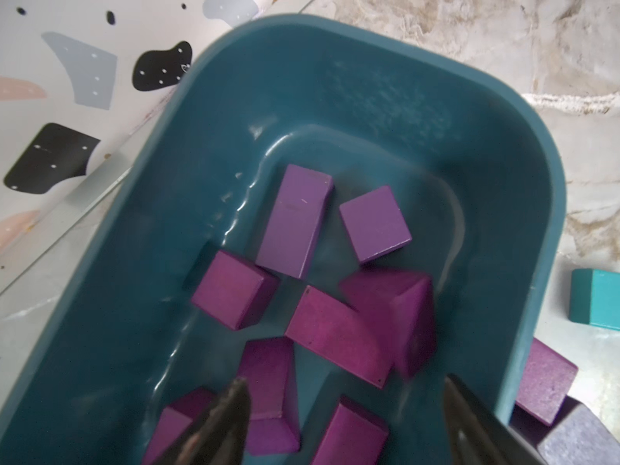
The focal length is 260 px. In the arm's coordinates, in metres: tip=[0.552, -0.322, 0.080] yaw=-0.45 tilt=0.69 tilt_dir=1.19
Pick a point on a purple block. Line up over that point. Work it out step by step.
Purple block: at (290, 237)
Spot straight below the gripper: (351, 364)
Gap right in the picture ≈ -0.033 m
Gap up in the picture ≈ 0.061 m
Picture right, in the arm's axes = (cos(yaw), sin(yaw)) = (cos(-0.45), sin(-0.45)) = (0.900, -0.435)
Picture up, in the arm's axes = (-sin(yaw), cos(yaw)) = (0.435, 0.900)
Move = gap right × picture right + gap up × picture up = -0.033 × (0.900, -0.435) + 0.061 × (0.435, 0.900) = (-0.003, 0.069) m
Target = tip + move = (0.552, -0.322) + (-0.003, 0.069) = (0.549, -0.253) m
Distance to move = √((-0.003)² + 0.069²) = 0.069 m
Lined up to begin with (within 0.02 m)? 0.069 ≥ 0.02, so no
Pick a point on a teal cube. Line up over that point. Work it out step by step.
Teal cube: at (611, 297)
Spot straight below the gripper: (351, 364)
Gap right in the picture ≈ 0.136 m
Gap up in the picture ≈ 0.030 m
Picture right, in the arm's axes = (cos(yaw), sin(yaw)) = (cos(-0.45), sin(-0.45)) = (0.900, -0.435)
Picture up, in the arm's axes = (-sin(yaw), cos(yaw)) = (0.435, 0.900)
Move = gap right × picture right + gap up × picture up = 0.136 × (0.900, -0.435) + 0.030 × (0.435, 0.900) = (0.135, -0.032) m
Target = tip + move = (0.552, -0.322) + (0.135, -0.032) = (0.687, -0.354) m
Distance to move = √(0.135² + (-0.032)²) = 0.139 m
Lined up to begin with (within 0.02 m)? 0.139 ≥ 0.02, so no
